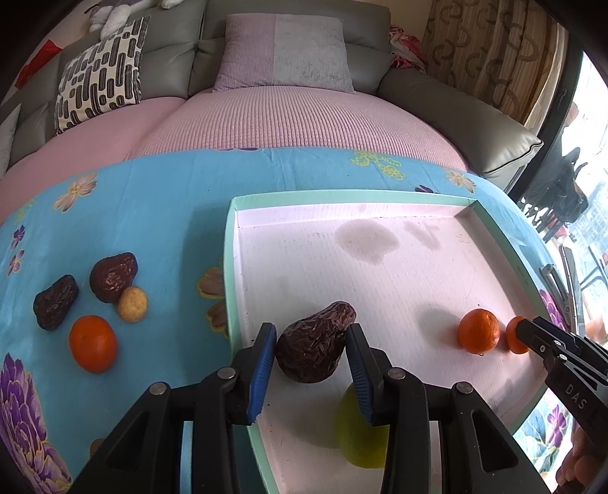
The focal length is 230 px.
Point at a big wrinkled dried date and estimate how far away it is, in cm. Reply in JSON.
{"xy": [315, 347], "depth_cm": 10.6}
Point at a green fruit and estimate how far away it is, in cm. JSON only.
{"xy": [359, 437], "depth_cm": 8.3}
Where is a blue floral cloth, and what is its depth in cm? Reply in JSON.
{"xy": [151, 212], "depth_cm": 18.1}
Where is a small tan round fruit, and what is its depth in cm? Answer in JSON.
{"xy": [132, 303], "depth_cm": 11.9}
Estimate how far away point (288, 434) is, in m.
0.103
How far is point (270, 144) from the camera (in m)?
0.301
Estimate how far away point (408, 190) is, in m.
0.258
